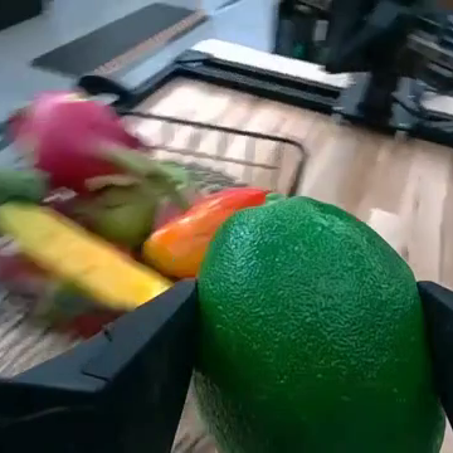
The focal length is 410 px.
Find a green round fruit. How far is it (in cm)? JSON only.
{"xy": [313, 376], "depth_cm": 8.2}
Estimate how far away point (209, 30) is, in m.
3.035
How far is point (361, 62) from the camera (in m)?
0.374
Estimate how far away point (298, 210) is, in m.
0.102
